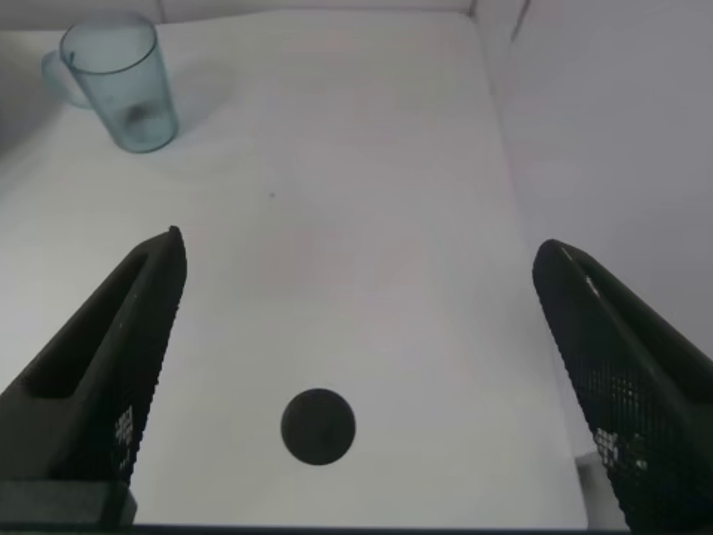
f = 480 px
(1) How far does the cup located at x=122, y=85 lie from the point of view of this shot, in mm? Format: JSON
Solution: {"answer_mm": 407}
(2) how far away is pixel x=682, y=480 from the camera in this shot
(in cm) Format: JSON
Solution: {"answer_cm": 8}
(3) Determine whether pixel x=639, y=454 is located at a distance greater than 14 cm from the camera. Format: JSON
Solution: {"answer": false}
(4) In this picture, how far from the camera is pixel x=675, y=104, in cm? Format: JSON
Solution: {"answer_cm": 29}
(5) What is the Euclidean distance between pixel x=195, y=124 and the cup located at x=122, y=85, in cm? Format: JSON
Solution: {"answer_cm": 11}
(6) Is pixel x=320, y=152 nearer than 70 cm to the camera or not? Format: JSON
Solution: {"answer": true}
